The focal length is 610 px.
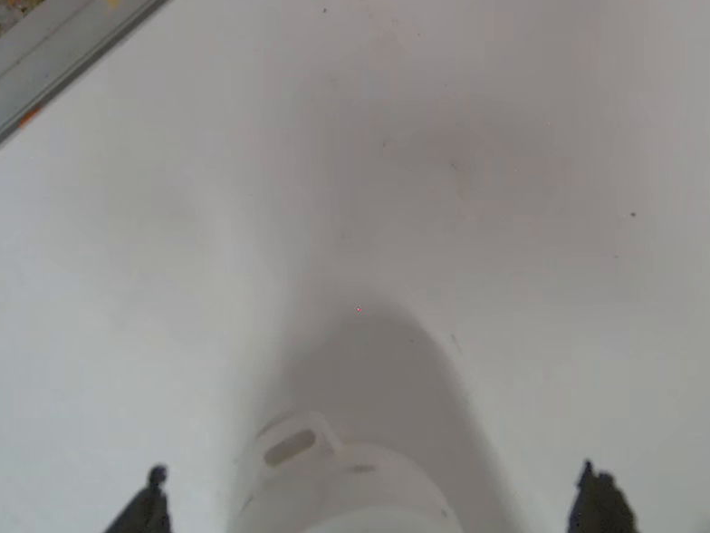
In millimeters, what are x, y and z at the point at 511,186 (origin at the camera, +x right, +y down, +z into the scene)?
(39, -19, 148)

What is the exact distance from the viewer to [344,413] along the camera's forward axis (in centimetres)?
14.8

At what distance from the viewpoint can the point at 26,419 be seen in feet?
0.455

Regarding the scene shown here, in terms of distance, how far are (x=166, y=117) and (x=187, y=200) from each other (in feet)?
0.061

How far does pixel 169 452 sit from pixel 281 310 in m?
0.037

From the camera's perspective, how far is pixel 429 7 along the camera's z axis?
142mm

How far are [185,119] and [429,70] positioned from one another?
0.193 feet

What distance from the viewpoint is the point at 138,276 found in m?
0.139

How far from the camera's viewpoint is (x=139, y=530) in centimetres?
9.0

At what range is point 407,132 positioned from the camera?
0.144 meters

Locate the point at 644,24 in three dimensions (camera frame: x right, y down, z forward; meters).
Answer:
(0.075, -0.059, 0.150)

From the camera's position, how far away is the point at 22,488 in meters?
0.140

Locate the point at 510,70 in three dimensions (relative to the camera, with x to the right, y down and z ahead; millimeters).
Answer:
(39, -46, 146)

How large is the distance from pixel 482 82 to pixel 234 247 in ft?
0.230

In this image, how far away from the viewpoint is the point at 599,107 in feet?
0.491

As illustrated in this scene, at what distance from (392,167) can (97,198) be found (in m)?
0.067

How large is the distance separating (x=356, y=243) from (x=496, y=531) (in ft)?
0.235

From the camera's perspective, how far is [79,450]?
0.461 feet
